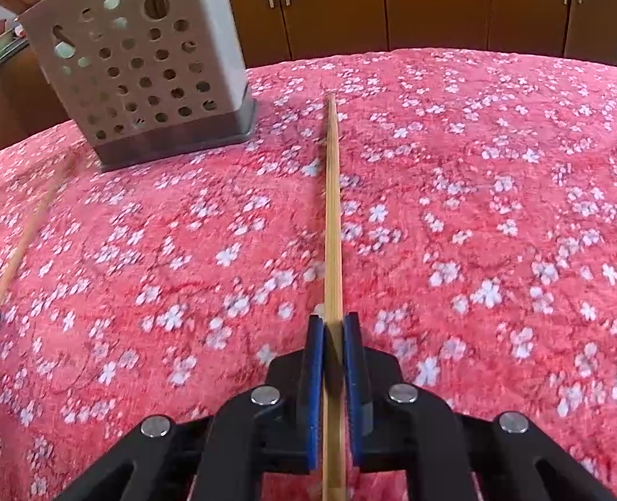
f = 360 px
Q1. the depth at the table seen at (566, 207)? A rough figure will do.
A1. 0.15 m.

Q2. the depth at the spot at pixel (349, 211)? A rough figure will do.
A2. 0.17 m.

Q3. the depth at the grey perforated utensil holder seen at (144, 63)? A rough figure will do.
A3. 0.18 m.

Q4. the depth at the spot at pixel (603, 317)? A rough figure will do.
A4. 0.11 m.

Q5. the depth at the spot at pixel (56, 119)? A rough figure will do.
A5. 1.41 m.

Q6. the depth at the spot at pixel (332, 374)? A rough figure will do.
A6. 0.11 m.

